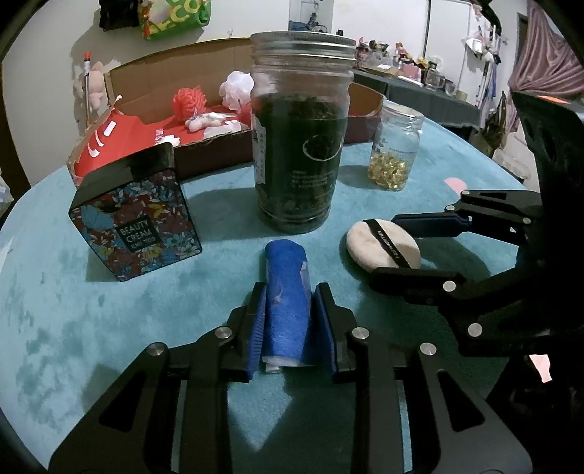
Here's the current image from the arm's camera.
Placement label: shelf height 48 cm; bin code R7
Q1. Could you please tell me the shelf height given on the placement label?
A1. 48 cm

Q2. What depth does the camera see pixel x=401, y=188 at? A rough figure will do.
A2. 8 in.

Q3. does pixel x=309, y=314 sit closer to the lens than pixel x=239, y=357 does
A3. No.

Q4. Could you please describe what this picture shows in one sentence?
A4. A black robotic gripper reaches towards a small blue wrapped item on a table, with a tall dark green container, a dark patterned tin, a small jar and an open box around it, and a second black gripper at the right.

Q5. What distance is the floral tin at x=135, y=222 from the camera at? A rough figure will do.
A5. 4 in.

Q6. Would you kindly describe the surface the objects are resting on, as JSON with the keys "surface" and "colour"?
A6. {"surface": "tabletop", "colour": "light blue"}

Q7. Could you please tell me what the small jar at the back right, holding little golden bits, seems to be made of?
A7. It seems to be made of clear glass or plastic, with a metal lid.

Q8. The blue roll at x=287, y=306 closer than 6 in to the lens?
A8. Yes.

